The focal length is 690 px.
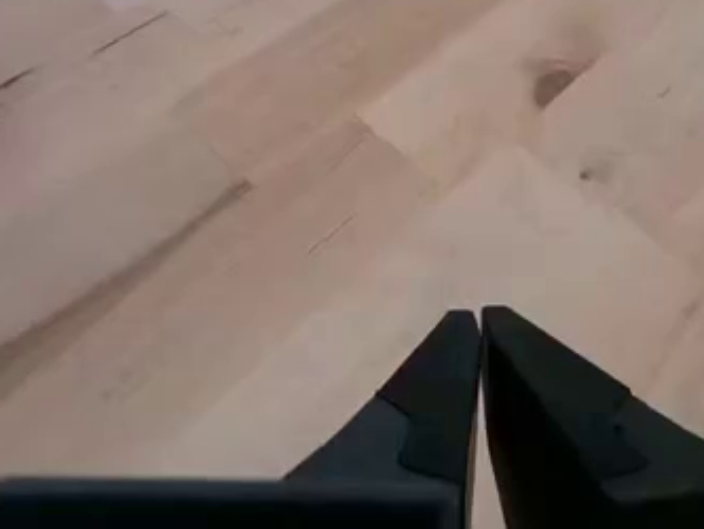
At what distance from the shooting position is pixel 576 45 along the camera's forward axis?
0.268 m

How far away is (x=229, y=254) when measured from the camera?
0.693 feet

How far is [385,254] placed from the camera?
0.216 metres

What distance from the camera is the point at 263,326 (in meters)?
0.202

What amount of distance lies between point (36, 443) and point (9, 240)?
2.39 inches

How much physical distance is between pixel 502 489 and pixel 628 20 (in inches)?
9.89

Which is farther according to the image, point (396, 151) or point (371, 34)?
point (371, 34)

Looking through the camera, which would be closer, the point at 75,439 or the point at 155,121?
the point at 75,439

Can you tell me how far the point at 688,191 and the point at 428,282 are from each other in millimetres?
108

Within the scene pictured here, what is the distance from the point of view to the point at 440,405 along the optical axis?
72mm

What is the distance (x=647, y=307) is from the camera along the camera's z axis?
0.217m

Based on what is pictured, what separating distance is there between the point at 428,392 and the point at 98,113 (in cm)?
19.0

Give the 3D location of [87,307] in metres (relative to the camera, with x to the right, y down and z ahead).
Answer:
(-0.073, 0.012, 0.200)

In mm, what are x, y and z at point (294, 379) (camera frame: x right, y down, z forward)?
(-15, 32, 196)

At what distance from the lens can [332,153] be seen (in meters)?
0.232

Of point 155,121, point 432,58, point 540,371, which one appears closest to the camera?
point 540,371

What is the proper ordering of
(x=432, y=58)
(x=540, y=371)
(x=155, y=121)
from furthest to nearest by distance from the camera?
(x=432, y=58) > (x=155, y=121) > (x=540, y=371)

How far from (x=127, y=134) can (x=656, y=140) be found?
0.623 feet

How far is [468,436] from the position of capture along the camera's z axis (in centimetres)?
6.6

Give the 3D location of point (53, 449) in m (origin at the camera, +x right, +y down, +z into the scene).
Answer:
(-0.074, 0.046, 0.182)

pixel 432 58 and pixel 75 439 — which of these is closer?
pixel 75 439

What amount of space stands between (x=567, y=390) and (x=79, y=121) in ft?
0.654

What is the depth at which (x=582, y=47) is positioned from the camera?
26.8 centimetres
